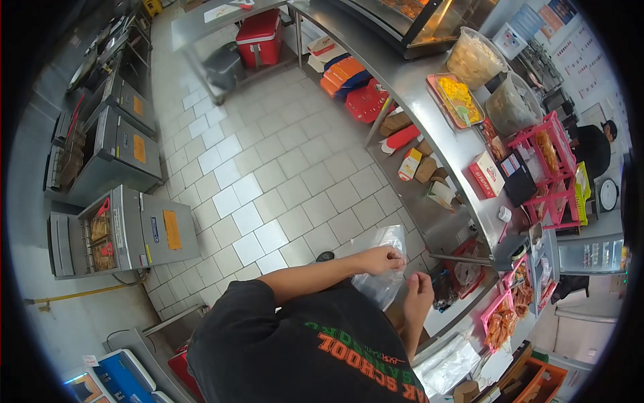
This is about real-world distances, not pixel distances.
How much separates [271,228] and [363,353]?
1.243 m

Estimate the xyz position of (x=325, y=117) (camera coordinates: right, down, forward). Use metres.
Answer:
(0.007, -0.627, 1.444)

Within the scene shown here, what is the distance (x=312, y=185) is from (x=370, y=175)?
1.422 feet

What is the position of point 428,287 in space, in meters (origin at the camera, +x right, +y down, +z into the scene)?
(0.241, 0.199, 0.403)

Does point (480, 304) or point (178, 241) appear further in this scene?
point (178, 241)

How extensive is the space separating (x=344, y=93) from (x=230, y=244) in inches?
52.74

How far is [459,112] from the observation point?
0.691 metres

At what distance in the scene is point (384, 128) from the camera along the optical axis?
4.348 ft

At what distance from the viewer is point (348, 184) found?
1.451 metres

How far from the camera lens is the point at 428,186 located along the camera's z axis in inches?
52.11

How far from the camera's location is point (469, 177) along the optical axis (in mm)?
689

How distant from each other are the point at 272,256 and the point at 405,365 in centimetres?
122.8

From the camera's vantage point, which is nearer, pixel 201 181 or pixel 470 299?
pixel 470 299

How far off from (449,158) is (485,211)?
0.283m

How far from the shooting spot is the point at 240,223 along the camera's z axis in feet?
4.558

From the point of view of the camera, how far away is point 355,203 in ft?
4.735

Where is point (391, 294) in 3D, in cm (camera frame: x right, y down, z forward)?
(16.4, 22.7, 44.7)

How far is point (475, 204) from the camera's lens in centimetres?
67.1

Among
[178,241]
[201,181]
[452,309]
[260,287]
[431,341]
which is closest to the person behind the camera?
[260,287]

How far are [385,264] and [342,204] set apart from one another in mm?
1016

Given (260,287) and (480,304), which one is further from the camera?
(480,304)

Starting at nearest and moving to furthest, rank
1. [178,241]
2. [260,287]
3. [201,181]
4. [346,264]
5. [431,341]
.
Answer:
[260,287] < [346,264] < [431,341] < [178,241] < [201,181]

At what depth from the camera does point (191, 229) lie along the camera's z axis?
121.1 centimetres
